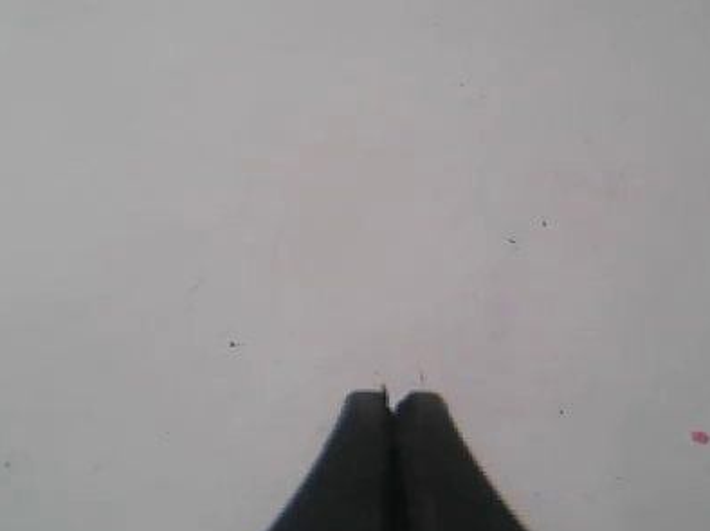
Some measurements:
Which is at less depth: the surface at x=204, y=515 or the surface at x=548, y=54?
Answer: The surface at x=204, y=515
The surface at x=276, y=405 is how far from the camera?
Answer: 25.0 centimetres
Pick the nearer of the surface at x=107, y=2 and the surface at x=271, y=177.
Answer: The surface at x=271, y=177
